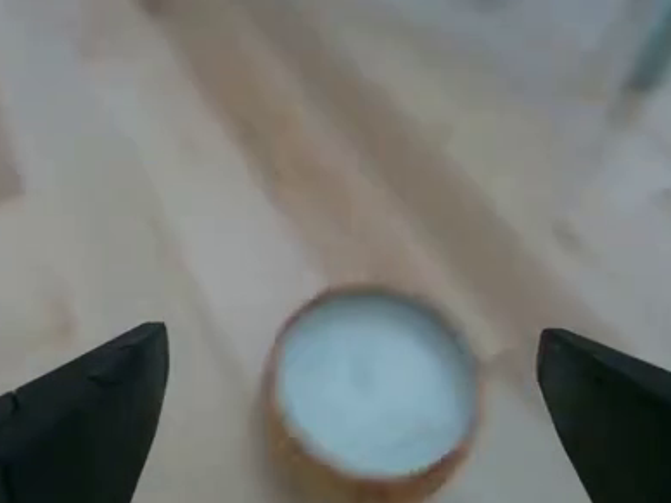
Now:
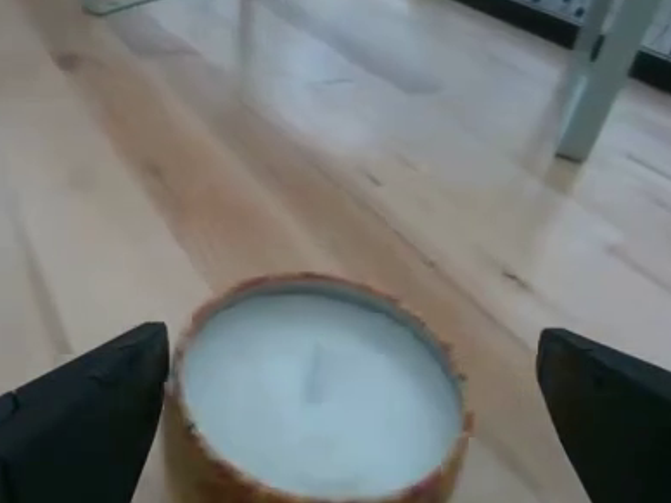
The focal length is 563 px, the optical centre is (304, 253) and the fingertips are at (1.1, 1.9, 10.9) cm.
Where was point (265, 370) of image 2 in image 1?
[340, 365]
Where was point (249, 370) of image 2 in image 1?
[329, 365]
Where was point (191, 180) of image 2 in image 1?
[280, 142]
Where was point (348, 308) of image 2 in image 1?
[403, 312]
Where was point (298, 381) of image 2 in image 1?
[362, 375]
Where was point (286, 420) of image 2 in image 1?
[354, 404]
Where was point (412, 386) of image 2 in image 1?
[441, 379]
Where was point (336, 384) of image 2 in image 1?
[387, 378]
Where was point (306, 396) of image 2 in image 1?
[369, 387]
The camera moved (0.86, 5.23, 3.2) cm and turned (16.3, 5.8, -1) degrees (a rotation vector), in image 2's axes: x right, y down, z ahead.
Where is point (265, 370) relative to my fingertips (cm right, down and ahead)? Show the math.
Match in image 1: (340, 365)
Lens distortion: small
Without the rotation = (340, 365) rotated by (-16.3, -5.8, 1) degrees = (280, 547)
Parallax in y = 547 - 370 = 177 px
Pixels from centre = 547 - 253 = 294 px
Depth = (focal length × move down - pixels from centre × move ahead) / parallax = (563 × 5.23 - 294 × 3.2) / 177 = (2944.49 - 940.8) / 177 = 2003.69 / 177 = 11.3 cm
Right of the camera = (x - centre x) × depth / focal length = (265 - 304) × 11.3 / 563 = -0.8 cm
Down from the camera = (y - centre y) × depth / focal length = (370 - 253) × 11.3 / 563 = 2.3 cm
Offset = (right, down, depth) - fingertips = (-0.8, 2.3, 11.3) - (1.1, 1.9, 10.9) = (-1.9, 0.4, 0.4) cm
Is that point where the fingertips would close? yes
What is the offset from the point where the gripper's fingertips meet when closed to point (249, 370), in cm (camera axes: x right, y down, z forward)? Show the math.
Match in image 1: (329, 365)
Lens distortion: small
Without the rotation = (329, 365) rotated by (-16.3, -5.8, 1) degrees = (267, 547)
Parallax in y = 547 - 370 = 177 px
Pixels from centre = 547 - 253 = 294 px
Depth = (focal length × move down - pixels from centre × move ahead) / parallax = (563 × 5.23 - 294 × 3.2) / 177 = (2944.49 - 940.8) / 177 = 2003.69 / 177 = 11.3 cm
Right of the camera = (x - centre x) × depth / focal length = (249 - 304) × 11.3 / 563 = -1.1 cm
Down from the camera = (y - centre y) × depth / focal length = (370 - 253) × 11.3 / 563 = 2.3 cm
Offset = (right, down, depth) - fingertips = (-1.1, 2.3, 11.3) - (1.1, 1.9, 10.9) = (-2.2, 0.4, 0.4) cm
Is that point where the fingertips would close? maybe
